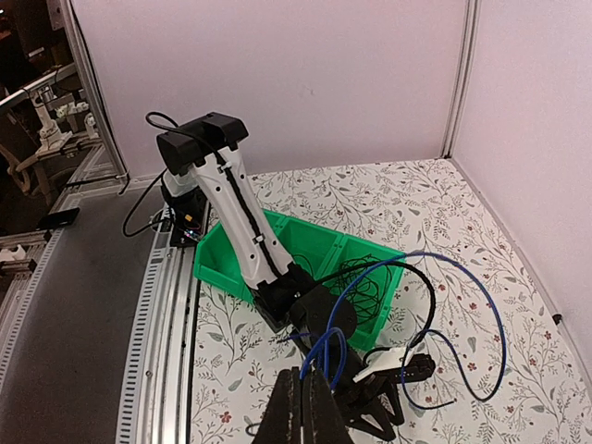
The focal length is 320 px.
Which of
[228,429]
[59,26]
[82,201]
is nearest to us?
[228,429]

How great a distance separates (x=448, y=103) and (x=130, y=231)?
0.96 m

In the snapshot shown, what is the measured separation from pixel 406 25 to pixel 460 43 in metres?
0.17

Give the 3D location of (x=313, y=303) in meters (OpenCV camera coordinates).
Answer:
(0.017, 0.090, 0.331)

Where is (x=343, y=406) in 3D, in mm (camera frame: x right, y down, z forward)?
(56, 227, 334)

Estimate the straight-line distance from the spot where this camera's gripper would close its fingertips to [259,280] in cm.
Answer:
29.3

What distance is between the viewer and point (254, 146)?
2.894 feet

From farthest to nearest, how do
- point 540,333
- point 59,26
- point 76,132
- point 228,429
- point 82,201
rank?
point 76,132 > point 82,201 > point 59,26 > point 540,333 > point 228,429

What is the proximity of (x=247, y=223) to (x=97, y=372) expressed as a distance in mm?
426

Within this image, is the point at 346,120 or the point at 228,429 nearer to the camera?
the point at 228,429

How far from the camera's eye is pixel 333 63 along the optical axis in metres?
0.73

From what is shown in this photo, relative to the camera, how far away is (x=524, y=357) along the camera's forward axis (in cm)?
43.3

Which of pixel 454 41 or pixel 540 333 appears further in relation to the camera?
pixel 454 41

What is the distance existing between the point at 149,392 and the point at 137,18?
2.651 ft

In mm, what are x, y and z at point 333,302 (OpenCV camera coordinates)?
(40, 90, 336)

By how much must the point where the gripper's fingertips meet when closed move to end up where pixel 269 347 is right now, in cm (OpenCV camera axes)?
(-4.8, 16.4, 41.2)

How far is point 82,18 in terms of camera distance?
21.66 inches

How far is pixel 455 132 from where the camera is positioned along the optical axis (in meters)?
0.87

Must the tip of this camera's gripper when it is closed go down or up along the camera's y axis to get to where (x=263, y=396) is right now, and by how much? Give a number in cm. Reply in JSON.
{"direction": "down", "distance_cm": 22.6}

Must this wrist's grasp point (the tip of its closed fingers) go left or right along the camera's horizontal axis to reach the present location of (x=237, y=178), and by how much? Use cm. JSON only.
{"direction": "left", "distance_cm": 7.2}

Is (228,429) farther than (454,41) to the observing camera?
No

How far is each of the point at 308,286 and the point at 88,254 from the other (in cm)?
60.5

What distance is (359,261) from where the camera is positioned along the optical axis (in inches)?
22.96

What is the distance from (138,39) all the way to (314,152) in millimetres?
587

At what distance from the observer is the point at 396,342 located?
0.49 metres

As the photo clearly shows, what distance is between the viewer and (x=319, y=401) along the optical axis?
7.1 cm

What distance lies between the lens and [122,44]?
0.63 m
